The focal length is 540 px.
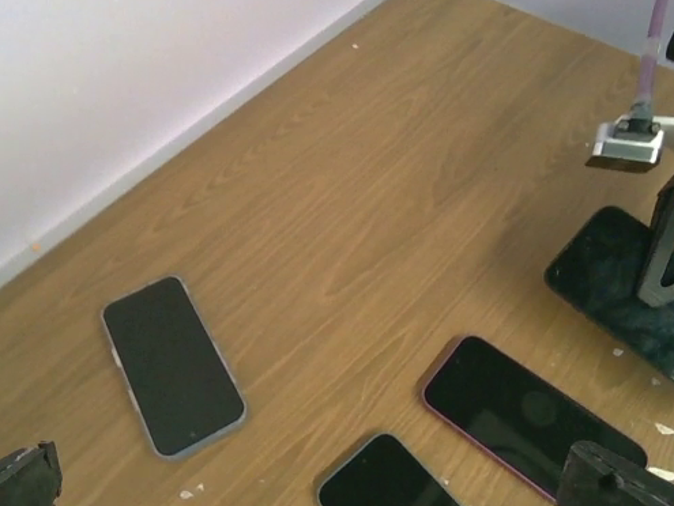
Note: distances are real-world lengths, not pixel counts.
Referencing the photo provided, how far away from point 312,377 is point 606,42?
0.526 meters

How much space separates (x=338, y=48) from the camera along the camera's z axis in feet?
2.107

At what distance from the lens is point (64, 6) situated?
16.09 inches

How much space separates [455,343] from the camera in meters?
0.422

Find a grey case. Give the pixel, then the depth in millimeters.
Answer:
(173, 384), 392 millimeters

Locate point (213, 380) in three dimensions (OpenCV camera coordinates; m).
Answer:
(-0.094, 0.096, 0.394)

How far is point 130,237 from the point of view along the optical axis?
0.484 m

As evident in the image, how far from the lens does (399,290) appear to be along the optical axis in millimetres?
451

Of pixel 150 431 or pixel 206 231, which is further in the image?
pixel 206 231

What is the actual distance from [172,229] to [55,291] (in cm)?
11.6

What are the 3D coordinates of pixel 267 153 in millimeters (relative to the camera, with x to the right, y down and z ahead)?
(-71, -101, 544)

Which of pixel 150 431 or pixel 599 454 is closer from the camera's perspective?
pixel 599 454

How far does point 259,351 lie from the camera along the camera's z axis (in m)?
0.418

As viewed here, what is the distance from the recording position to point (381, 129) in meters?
0.561

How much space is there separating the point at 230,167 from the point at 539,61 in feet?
1.200

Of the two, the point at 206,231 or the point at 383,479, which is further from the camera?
the point at 206,231

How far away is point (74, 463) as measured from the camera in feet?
1.201

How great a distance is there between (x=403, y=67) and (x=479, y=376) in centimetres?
37.5
